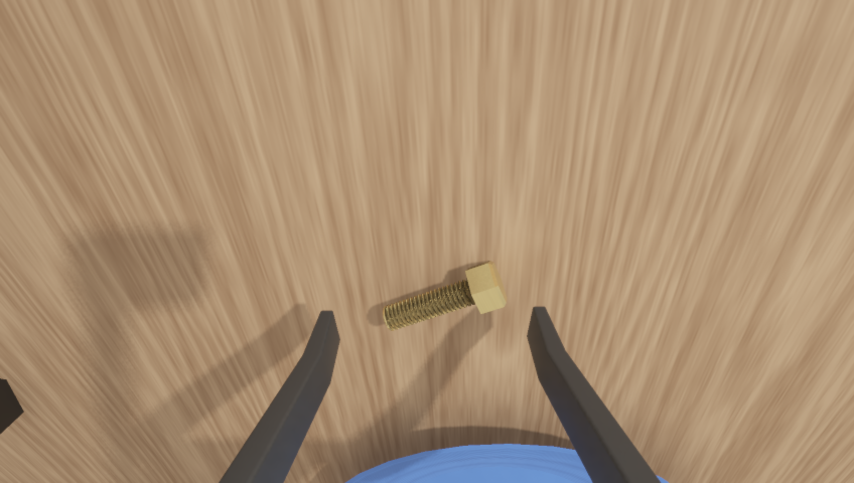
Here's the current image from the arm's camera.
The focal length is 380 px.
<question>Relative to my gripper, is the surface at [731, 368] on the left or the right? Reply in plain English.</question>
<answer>From what I can see, right.</answer>
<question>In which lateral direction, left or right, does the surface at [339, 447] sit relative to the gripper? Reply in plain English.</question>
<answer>Left, I think.</answer>
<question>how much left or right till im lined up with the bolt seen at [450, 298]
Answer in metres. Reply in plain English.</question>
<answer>Just about 0.008 meters right.</answer>
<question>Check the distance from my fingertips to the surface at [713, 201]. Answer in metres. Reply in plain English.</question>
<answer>0.117 meters away.</answer>
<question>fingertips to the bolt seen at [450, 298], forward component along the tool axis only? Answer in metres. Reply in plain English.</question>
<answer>About 0.012 meters, forward only.</answer>
